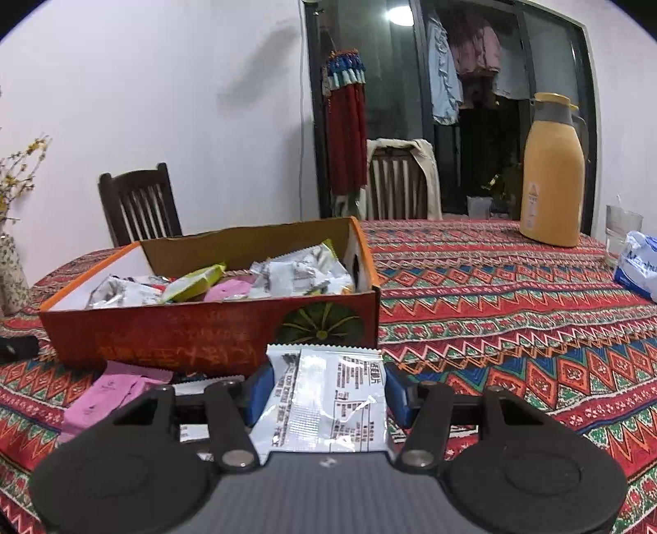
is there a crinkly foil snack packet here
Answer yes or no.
yes
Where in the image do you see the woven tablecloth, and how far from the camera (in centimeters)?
(513, 312), 28 cm
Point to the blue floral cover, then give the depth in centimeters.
blue floral cover not visible
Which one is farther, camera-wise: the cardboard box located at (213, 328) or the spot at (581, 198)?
the spot at (581, 198)
